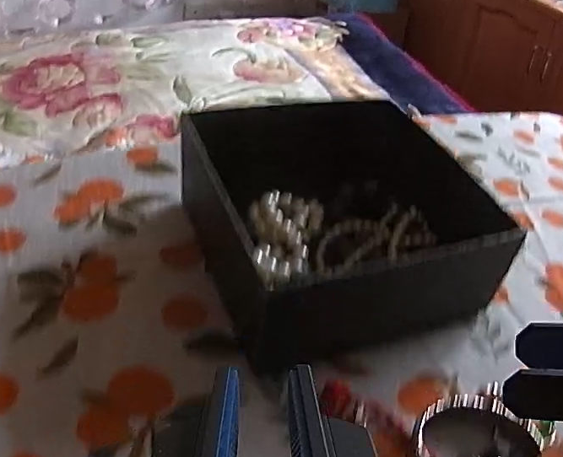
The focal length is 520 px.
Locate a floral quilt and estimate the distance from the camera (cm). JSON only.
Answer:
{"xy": [63, 84], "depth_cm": 100.1}

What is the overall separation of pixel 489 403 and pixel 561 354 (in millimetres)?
56

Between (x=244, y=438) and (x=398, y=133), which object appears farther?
(x=398, y=133)

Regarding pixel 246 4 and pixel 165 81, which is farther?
pixel 246 4

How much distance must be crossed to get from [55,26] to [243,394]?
2033mm

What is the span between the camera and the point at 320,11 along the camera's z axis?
202.5 centimetres

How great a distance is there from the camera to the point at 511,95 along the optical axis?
1541 millimetres

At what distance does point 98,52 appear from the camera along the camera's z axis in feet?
3.721

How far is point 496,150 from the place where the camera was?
0.395 m

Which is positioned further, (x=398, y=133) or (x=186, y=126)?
(x=398, y=133)

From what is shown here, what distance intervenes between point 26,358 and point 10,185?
0.437 feet

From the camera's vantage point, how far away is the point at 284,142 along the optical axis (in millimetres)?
288

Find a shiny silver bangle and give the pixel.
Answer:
(481, 455)

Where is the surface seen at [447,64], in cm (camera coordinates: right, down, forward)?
(61.2, -60.6, 177.7)

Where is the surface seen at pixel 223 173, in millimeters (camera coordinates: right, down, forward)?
(-31, -30, 280)

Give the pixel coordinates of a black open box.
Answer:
(384, 261)

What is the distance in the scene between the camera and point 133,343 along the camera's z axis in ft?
0.706

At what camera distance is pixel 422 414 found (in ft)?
0.667

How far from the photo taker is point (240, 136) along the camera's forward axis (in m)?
0.275

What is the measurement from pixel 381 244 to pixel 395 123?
7.8 centimetres
